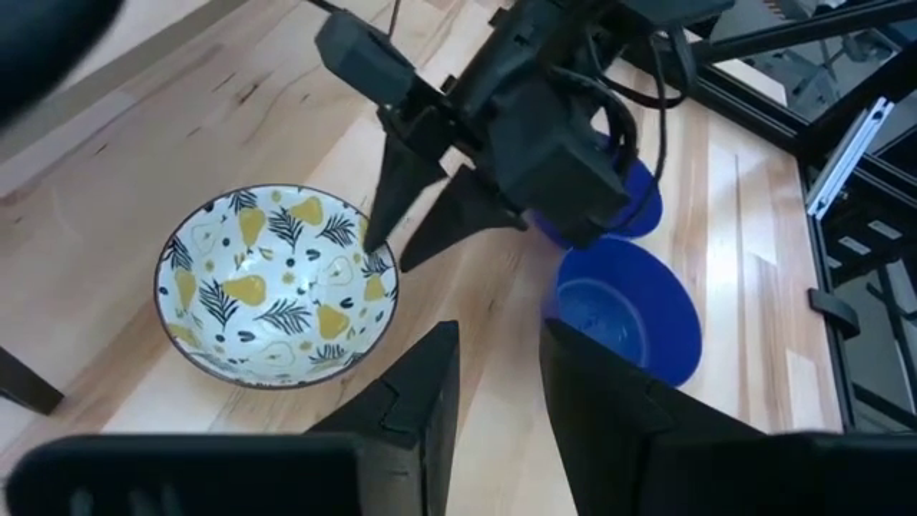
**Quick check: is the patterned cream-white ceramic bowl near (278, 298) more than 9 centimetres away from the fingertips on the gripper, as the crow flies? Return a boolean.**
True

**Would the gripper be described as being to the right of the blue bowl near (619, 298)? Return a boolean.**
False

